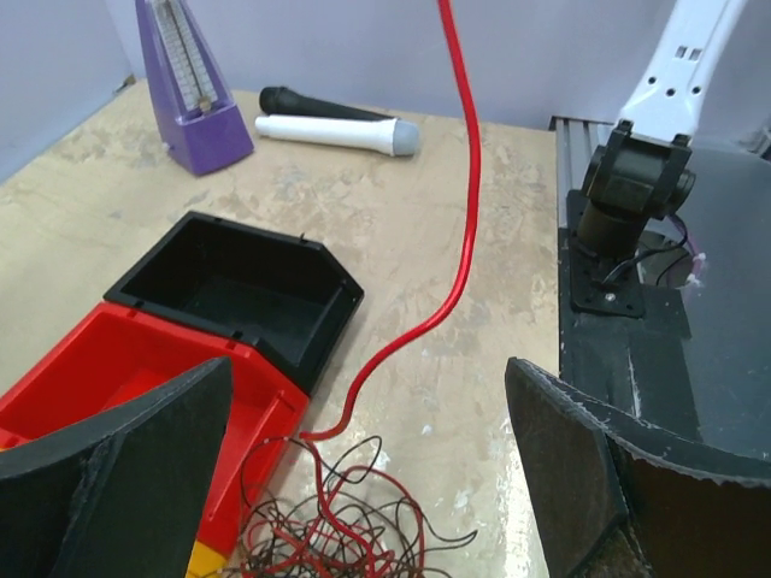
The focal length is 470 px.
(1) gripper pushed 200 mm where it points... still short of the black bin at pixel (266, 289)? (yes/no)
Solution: yes
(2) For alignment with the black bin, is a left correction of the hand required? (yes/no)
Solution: yes
